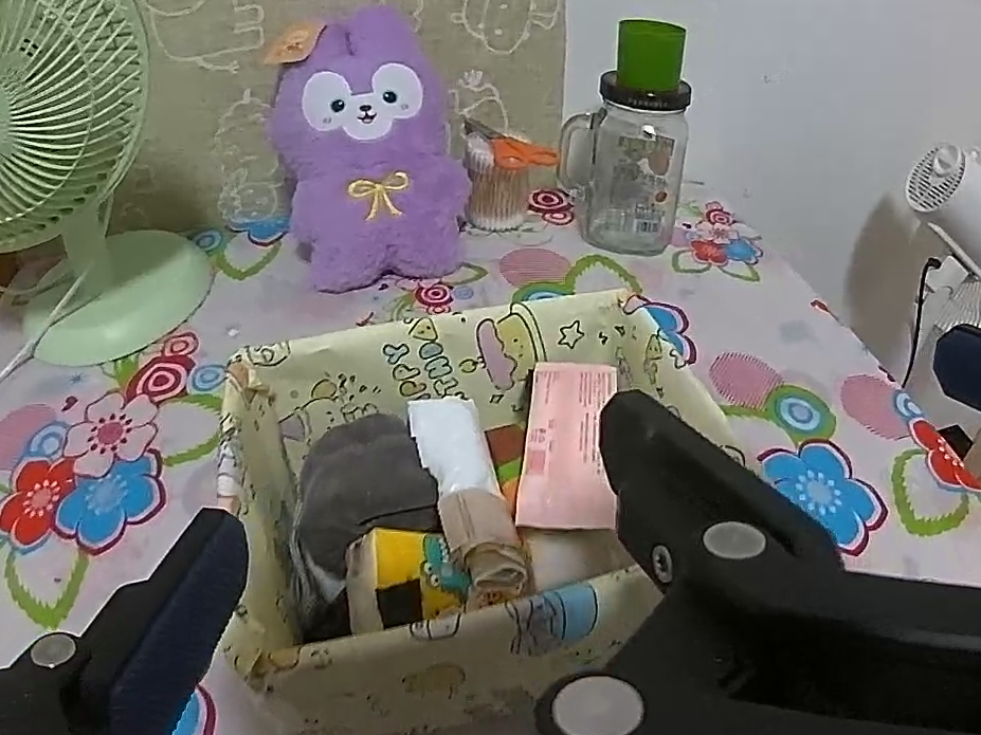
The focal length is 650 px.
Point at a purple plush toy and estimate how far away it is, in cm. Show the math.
Pixel: (359, 112)
Opposite edges: (288, 170), (446, 131)
Size in the image = √((446 - 288)² + (170 - 131)²) = 163 px
Physical size ≈ 12.3 cm
Distance from the camera = focal length × physical size / size in the image = 650 × 12.3 / 163 = 49.0 cm
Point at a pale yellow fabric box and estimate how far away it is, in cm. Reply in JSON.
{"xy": [471, 665], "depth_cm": 18.1}
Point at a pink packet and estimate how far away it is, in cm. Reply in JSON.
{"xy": [565, 489], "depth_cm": 25.1}
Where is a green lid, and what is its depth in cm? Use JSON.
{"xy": [647, 46], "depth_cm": 43.3}
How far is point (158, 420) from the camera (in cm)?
37.8
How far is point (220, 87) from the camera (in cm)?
50.1
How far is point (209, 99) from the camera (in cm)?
50.5
